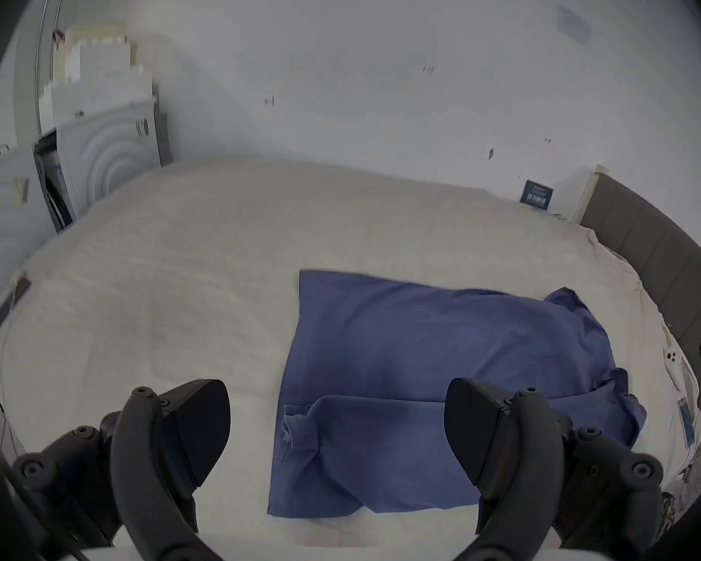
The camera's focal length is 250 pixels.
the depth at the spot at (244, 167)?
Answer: Around 83.5 cm.
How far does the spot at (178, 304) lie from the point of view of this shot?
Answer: Its depth is about 32.5 cm.
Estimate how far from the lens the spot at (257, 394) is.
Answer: I'd estimate 25.5 cm.
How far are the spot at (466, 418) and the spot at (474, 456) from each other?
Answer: 1.7 cm or so.
